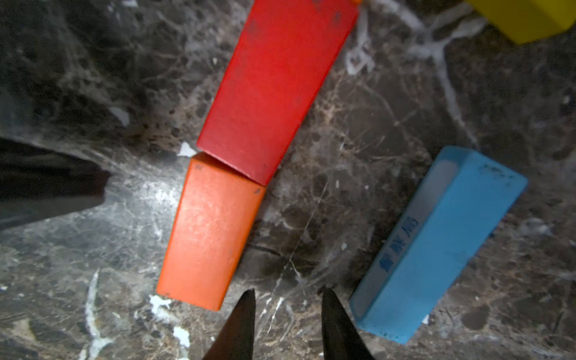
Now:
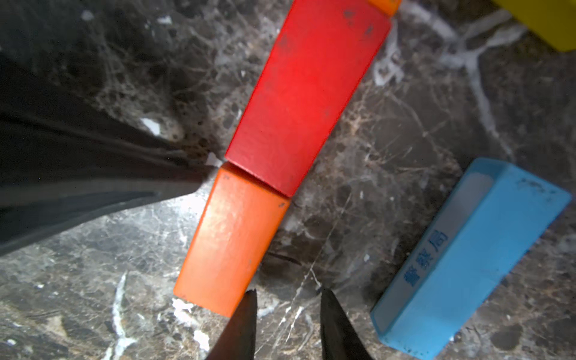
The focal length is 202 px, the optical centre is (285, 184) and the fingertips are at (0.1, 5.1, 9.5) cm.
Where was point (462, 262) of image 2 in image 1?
[431, 246]
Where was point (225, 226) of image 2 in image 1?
[203, 218]
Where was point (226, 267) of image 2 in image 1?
[207, 261]
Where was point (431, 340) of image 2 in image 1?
[405, 323]
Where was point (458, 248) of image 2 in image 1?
[428, 233]
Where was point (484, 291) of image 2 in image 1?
[452, 274]
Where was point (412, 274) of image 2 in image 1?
[387, 260]
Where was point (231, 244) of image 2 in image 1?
[210, 236]
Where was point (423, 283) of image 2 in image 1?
[396, 268]
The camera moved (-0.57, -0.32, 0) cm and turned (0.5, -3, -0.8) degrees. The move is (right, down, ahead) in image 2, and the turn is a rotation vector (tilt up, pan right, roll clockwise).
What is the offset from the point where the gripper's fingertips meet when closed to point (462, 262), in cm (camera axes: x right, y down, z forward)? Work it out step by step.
In image 1: (431, 246)
Lens distortion: small
Without the rotation = (431, 246) rotated by (-0.5, 3, 0.8) degrees = (447, 253)
Shift in x = 447 − 462 = -15 px
Pixels from centre = 447 − 285 = 162 px
Depth = (focal length × move right − pixels from centre × move ahead) ÷ shift = (202 × (-0.57) − 162 × 0) ÷ (-15) = (-115.14 − 0) ÷ (-15) = -115.14 ÷ (-15) = 7.7 cm
Right of the camera ≈ 6.8 cm
Down from the camera ≈ 2.8 cm
Offset = (right, down, depth) − fingertips = (6.8, 2.8, 7.7) − (0.1, 5.1, 9.5) = (6.7, -2.3, -1.8) cm
Between the fingers? no
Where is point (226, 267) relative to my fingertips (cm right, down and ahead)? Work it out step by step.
In image 1: (207, 261)
Lens distortion: small
Without the rotation = (207, 261) rotated by (-0.5, 3, 0.8) degrees = (218, 261)
Shift in x = 218 − 226 = -8 px, too small to triangulate
Depth by eye ≈ 8.6 cm
Right of the camera ≈ -2.5 cm
Down from the camera ≈ 3.3 cm
Offset = (right, down, depth) − fingertips = (-2.5, 3.3, 8.6) − (0.1, 5.1, 9.5) = (-2.6, -1.8, -0.9) cm
Between the fingers? no
